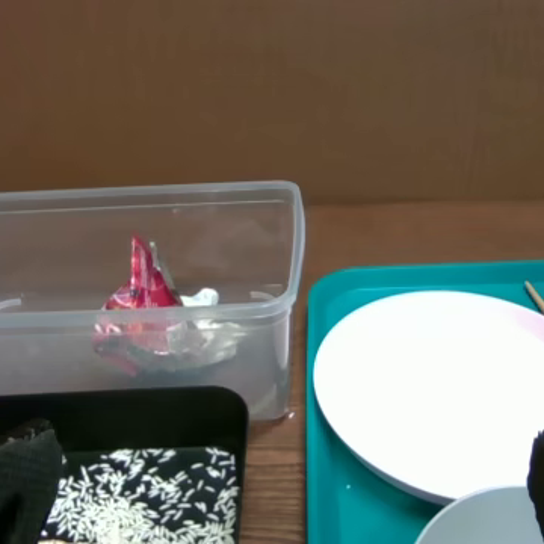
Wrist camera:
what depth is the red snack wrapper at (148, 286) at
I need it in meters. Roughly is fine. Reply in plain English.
Roughly 0.36 metres.
